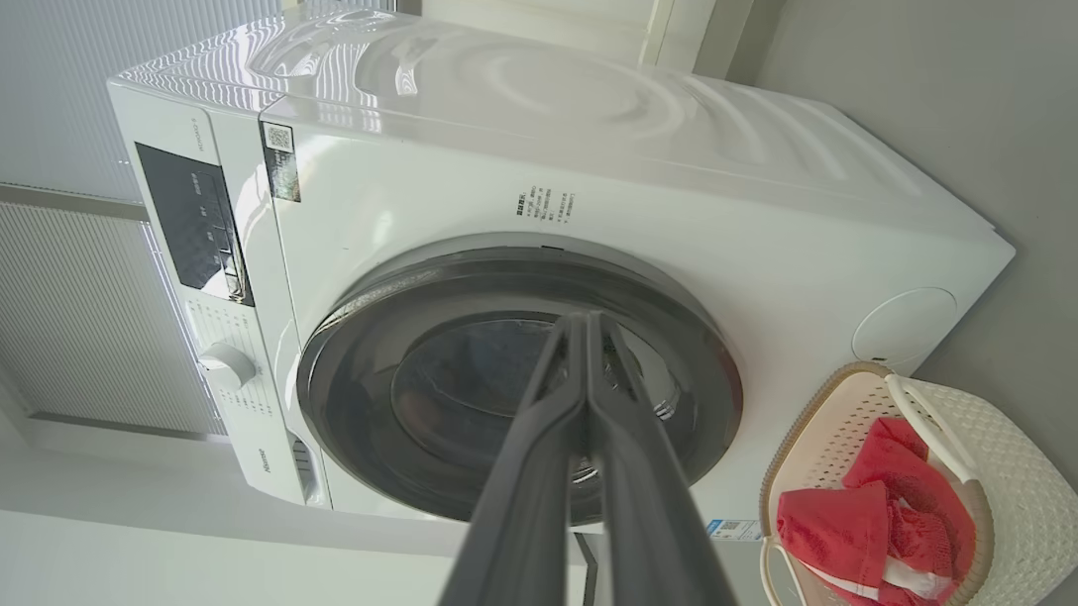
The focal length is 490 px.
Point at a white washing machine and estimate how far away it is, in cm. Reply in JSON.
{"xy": [427, 181], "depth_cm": 40.8}
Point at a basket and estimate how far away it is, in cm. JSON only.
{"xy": [1018, 495], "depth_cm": 36.9}
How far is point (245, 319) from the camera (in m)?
0.497
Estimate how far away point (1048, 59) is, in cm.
49.2
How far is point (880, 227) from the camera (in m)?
0.421
